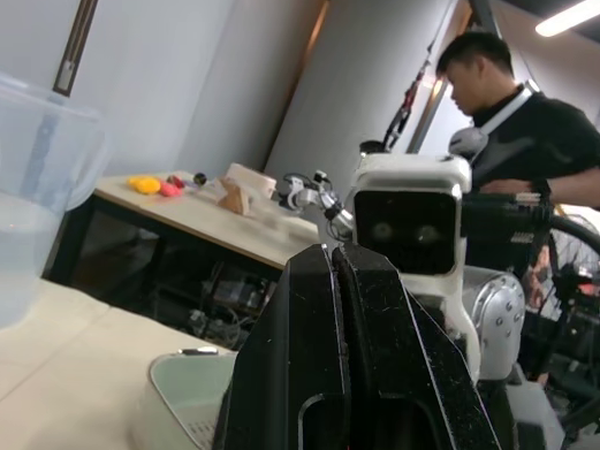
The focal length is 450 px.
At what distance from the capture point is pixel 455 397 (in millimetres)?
61

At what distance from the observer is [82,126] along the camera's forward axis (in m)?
0.487

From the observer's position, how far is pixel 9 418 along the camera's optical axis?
15.07 inches

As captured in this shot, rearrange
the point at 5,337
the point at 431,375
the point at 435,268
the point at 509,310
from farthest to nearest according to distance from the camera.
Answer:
1. the point at 5,337
2. the point at 509,310
3. the point at 435,268
4. the point at 431,375

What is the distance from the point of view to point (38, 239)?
0.517 metres

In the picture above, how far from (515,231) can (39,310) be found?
581 millimetres

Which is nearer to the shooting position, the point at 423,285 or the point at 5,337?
the point at 423,285

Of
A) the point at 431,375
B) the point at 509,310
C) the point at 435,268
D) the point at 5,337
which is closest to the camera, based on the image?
the point at 431,375

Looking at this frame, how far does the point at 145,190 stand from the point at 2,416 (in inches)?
42.79

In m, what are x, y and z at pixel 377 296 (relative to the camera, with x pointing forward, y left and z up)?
(0.071, -0.012, -0.011)

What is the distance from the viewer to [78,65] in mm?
1119

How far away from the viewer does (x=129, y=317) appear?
0.649 m

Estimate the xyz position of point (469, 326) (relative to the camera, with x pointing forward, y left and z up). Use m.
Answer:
(0.210, -0.078, -0.047)

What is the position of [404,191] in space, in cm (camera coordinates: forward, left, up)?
(18.4, -4.2, 1.3)

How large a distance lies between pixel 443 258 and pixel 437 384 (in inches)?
5.36

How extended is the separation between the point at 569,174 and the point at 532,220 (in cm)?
101.3

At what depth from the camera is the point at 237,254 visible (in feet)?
4.089

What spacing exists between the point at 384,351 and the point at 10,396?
0.466 metres

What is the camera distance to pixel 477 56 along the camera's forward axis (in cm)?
115.6

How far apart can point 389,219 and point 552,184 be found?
1.008 meters

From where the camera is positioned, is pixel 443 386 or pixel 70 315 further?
pixel 70 315

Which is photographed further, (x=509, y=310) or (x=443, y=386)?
(x=509, y=310)

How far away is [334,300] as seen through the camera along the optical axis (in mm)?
71
